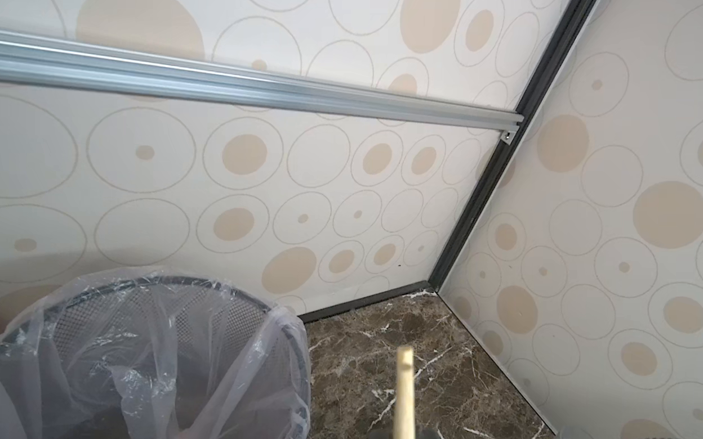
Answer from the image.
| depth at pixel (x=17, y=17) | 0.357 m |
| measured distance pixel (x=488, y=331) to pixel (x=17, y=17) | 0.913 m |
| z offset pixel (x=488, y=331) from pixel (x=14, y=49) | 0.551 m |
| distance from camera to pixel (x=434, y=169) | 0.751 m |
| viewer distance to pixel (x=447, y=231) | 0.918 m |
| pixel (x=519, y=245) range from camera | 0.805 m |
| pixel (x=392, y=311) depth | 0.843 m |
| Distance (pixel (x=519, y=245), pixel (x=14, y=49)) | 0.811 m |
